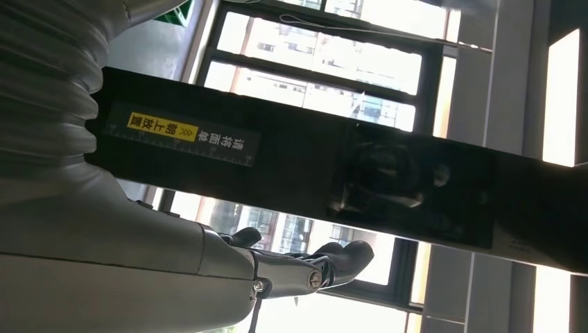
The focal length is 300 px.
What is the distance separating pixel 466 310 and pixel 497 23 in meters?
2.81

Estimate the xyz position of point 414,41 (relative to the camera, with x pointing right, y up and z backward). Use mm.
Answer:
(1273, 1351, -3118)

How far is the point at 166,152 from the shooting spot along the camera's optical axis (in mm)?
391

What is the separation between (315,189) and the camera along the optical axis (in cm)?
40.0

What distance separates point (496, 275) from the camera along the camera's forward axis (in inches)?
99.47

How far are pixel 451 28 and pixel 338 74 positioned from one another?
4.556 feet

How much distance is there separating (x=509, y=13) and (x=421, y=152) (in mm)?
3710

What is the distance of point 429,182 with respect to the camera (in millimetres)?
413

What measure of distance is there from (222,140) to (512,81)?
346.5 centimetres

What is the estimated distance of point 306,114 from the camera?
0.42m

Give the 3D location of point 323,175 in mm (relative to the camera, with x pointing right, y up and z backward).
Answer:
(40, -7, -404)

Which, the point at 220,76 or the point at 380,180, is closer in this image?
the point at 380,180

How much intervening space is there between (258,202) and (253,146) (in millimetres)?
75

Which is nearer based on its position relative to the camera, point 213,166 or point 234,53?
point 213,166

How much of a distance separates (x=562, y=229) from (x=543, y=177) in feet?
0.24

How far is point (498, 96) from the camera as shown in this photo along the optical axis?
2870mm

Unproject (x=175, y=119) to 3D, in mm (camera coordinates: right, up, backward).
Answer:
(-159, 67, -398)

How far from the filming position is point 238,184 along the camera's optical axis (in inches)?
15.42

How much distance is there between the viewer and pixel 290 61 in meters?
2.96

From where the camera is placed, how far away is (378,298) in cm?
261.4

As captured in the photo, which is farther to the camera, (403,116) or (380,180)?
(403,116)
